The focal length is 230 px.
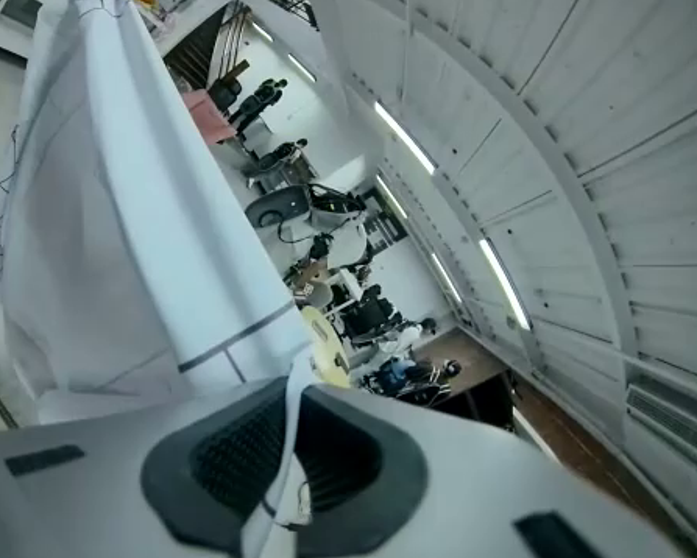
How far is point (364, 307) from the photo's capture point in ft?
12.85

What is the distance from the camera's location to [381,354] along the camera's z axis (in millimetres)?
3381

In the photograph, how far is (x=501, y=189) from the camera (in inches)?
88.24

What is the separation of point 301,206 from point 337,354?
1052mm

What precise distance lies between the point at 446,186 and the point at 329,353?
2818mm

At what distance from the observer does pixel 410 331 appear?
333.5 centimetres

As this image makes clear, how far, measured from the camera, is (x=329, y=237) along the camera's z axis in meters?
1.51

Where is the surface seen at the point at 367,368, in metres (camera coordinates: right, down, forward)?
(0.302, 1.325, 3.432)

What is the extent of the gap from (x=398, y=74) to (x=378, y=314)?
11.161 feet

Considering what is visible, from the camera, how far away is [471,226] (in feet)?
10.44

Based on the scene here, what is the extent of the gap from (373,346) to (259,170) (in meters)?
3.78

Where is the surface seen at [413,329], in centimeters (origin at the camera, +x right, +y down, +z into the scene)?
(93.4, 71.3, 334.0)

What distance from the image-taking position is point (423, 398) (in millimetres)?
2364

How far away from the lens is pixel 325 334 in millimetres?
1644

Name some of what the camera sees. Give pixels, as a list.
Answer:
- cloth [106,214]
